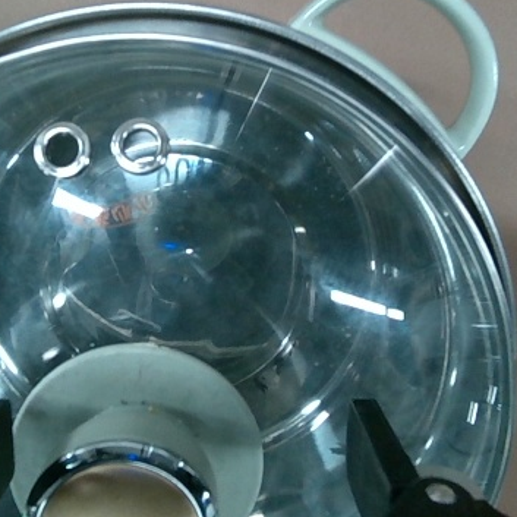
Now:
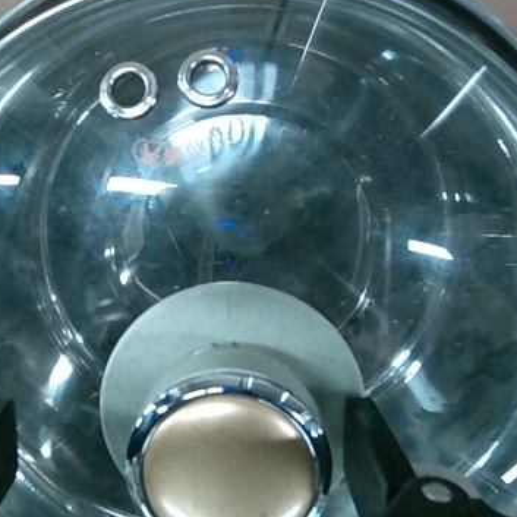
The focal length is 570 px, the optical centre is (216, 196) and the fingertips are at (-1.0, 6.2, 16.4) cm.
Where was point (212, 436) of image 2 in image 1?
[107, 502]
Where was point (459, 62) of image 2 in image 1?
[379, 148]
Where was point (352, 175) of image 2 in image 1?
[287, 222]
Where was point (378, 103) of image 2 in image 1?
[317, 156]
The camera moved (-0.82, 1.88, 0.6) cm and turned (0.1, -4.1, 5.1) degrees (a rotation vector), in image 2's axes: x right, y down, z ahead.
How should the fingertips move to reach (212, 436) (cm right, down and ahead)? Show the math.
Match in image 1: (107, 502)
Lens distortion: small
Without the rotation = (107, 502) rotated by (-0.1, 4.1, -5.1) degrees = (176, 507)
Disparity in y = 507 - 436 = 71 px
Pixels from centre = 507 - 196 = 311 px
Depth = (focal length × move down - pixels from centre × move ahead) / disparity = (570 × 1.88 - 311 × 0.6) / 71 = (1071.6 - 186.6) / 71 = 885 / 71 = 12.5 cm
Right of the camera = (x - centre x) × depth / focal length = (212 - 216) × 12.5 / 570 = -0.1 cm
Down from the camera = (y - centre y) × depth / focal length = (436 - 196) × 12.5 / 570 = 5.3 cm
Offset = (right, down, depth) - fingertips = (-0.1, 5.3, 12.5) - (-1.0, 6.2, 16.4) = (0.9, -0.9, -3.9) cm
Between the fingers? maybe
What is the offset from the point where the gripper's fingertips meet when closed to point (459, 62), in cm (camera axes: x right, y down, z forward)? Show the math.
Match in image 1: (379, 148)
Lens distortion: small
Without the rotation = (379, 148) rotated by (-0.1, 4.1, -5.1) degrees = (419, 131)
Disparity in y = 131 - 62 = 69 px
Pixels from centre = 131 - 196 = -65 px
Depth = (focal length × move down - pixels from centre × move ahead) / disparity = (570 × 1.88 - (-65) × 0.6) / 69 = (1071.6 - (-39)) / 69 = 1110.6 / 69 = 16.1 cm
Right of the camera = (x - centre x) × depth / focal length = (459 - 216) × 16.1 / 570 = 6.9 cm
Down from the camera = (y - centre y) × depth / focal length = (62 - 196) × 16.1 / 570 = -3.8 cm
Offset = (right, down, depth) - fingertips = (6.9, -3.8, 16.1) - (-1.0, 6.2, 16.4) = (7.9, -10.0, -0.3) cm
Between the fingers? no
